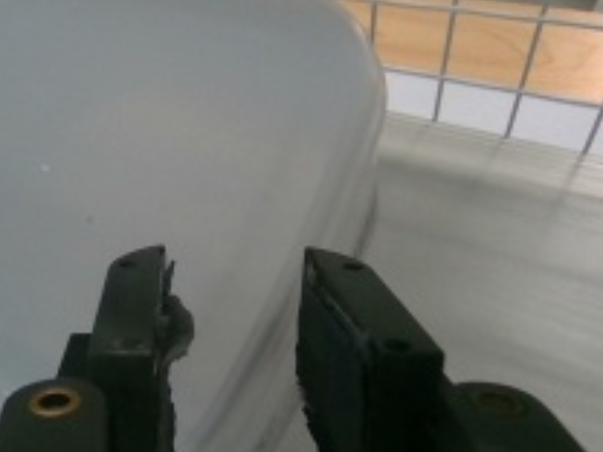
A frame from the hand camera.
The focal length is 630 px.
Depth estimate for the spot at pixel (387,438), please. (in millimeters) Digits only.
78
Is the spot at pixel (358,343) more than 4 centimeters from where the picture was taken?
Yes.
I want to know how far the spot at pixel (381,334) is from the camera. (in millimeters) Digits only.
79
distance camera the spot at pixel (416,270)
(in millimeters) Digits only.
201
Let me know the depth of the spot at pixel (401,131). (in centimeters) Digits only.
24.9
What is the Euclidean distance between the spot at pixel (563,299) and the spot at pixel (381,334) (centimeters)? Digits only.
13.0
